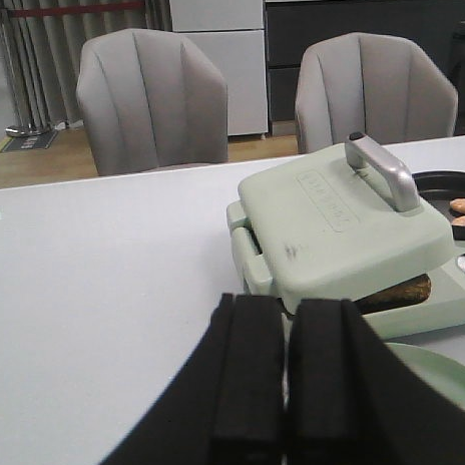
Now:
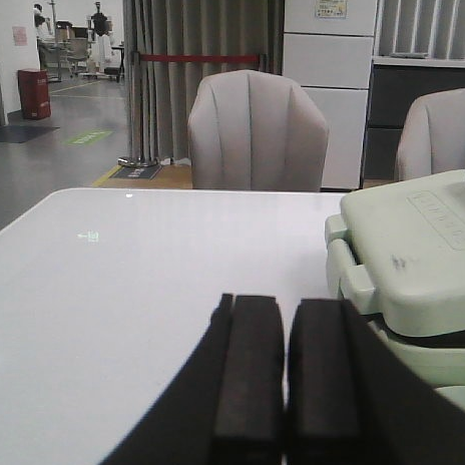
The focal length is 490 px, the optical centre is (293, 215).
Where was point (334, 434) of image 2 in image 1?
on the gripper
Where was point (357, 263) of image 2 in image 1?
[258, 251]
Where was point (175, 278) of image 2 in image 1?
[89, 281]
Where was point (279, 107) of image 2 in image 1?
[172, 67]
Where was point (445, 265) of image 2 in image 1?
[328, 249]
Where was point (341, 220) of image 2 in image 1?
[240, 208]
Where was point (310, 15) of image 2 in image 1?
out of view
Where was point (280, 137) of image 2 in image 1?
[178, 98]
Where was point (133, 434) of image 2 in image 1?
on the gripper
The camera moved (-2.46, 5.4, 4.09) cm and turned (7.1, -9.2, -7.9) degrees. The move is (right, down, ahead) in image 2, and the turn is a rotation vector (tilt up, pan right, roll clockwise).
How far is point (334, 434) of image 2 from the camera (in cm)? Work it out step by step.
In image 1: it moves with the camera, so can't triangulate
Estimated depth: about 7.7 cm
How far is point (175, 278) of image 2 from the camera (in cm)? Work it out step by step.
In image 1: (89, 281)
Lens distortion: small
With the camera's turn undone = (89, 281) rotated by (-7.1, 9.2, 7.9) degrees = (162, 316)
Parallax in y = 316 - 278 = 38 px
Pixels from centre = 316 - 215 = 101 px
Depth = (focal length * move down - pixels from centre * move ahead) / parallax = (490 * 5.4 - 101 * 4.09) / 38 = (2646 - 413.09) / 38 = 2232.91 / 38 = 58.8 cm
